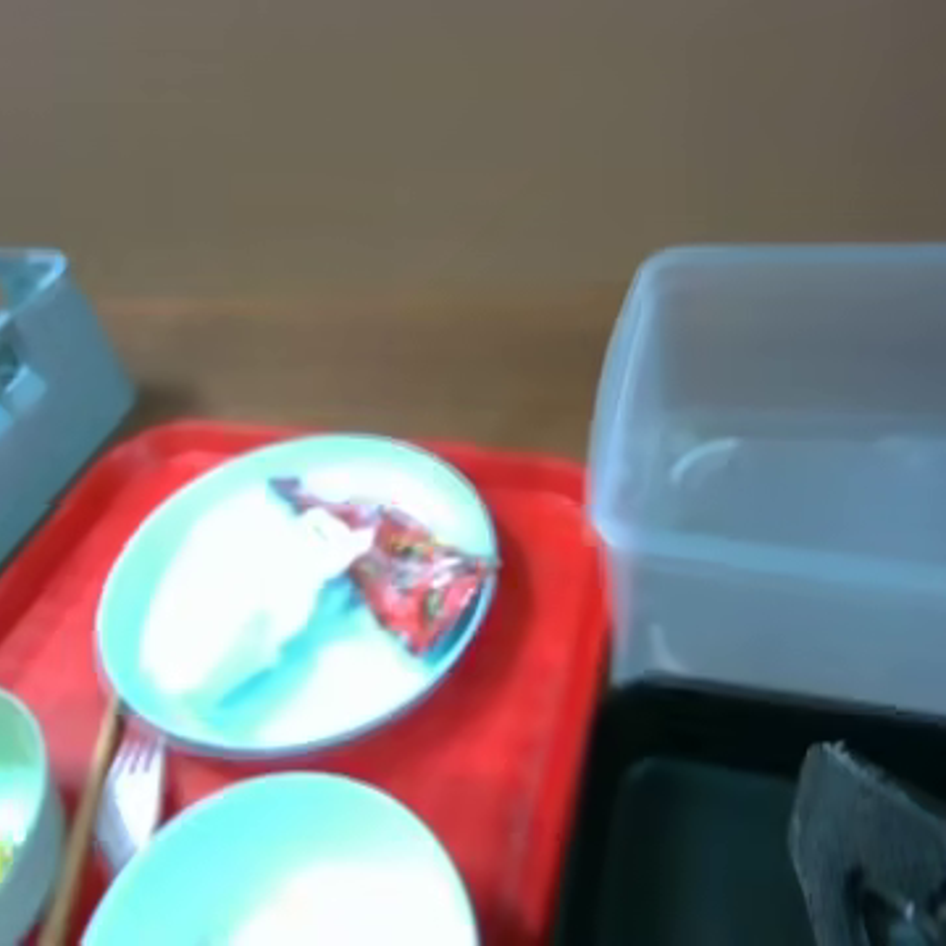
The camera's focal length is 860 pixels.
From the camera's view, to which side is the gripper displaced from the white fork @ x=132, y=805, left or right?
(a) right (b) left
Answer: a
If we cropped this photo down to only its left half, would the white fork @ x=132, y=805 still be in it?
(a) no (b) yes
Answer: b
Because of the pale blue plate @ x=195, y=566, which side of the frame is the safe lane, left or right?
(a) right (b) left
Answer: a
